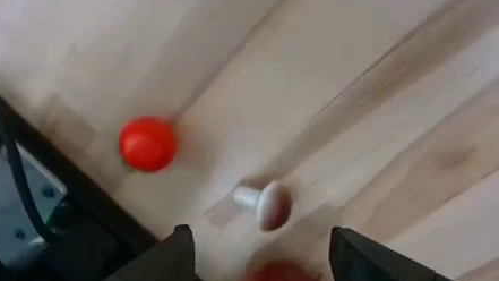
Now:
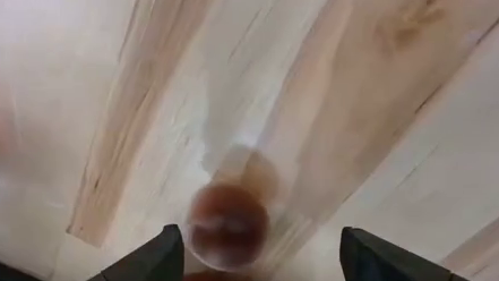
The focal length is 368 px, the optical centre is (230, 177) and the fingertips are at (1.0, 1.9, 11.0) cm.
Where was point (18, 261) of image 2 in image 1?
[154, 225]
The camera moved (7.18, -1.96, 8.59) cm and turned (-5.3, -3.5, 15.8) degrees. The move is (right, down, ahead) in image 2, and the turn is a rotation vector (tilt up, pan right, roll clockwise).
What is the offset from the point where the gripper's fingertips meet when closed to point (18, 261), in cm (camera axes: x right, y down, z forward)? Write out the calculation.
Match in image 1: (154, 225)
Lens distortion: small
With the camera's turn undone = (154, 225) rotated by (5.3, 3.5, -15.8) degrees = (188, 206)
Disparity in x = 188 − 18 = 170 px
Pixels from centre = 188 − 230 = -42 px
Depth = (focal length × move right − pixels from centre × move ahead) ÷ disparity = (368 × 7.18 − (-42) × 8.59) ÷ 170 = (2642.24 − (-360.78)) ÷ 170 = 3003.02 ÷ 170 = 17.7 cm
Right of the camera ≈ -10.4 cm
Down from the camera ≈ 4.0 cm
From the fingertips = (right, down, depth) − fingertips = (-10.4, 4.0, 17.7) − (1.0, 1.9, 11.0) = (-11.4, 2.1, 6.7) cm
Would the fingertips close on that exact spot? no
